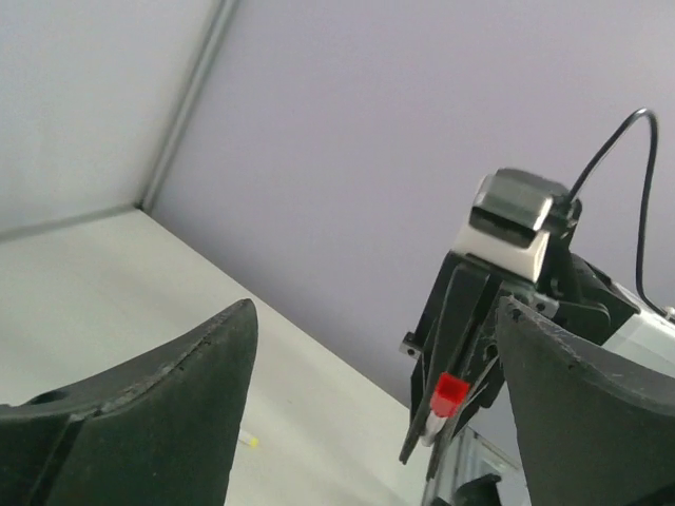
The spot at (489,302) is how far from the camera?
28.3 cm.

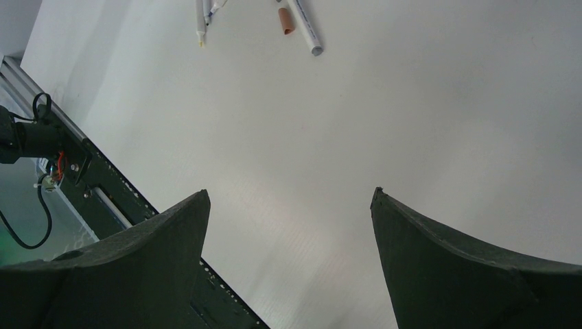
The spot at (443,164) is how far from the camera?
29.1 cm.

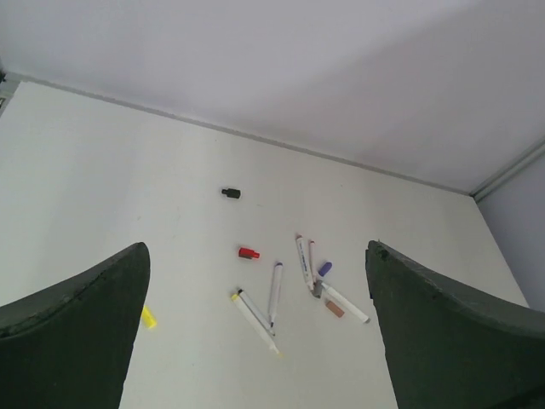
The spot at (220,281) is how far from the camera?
56.3 cm.

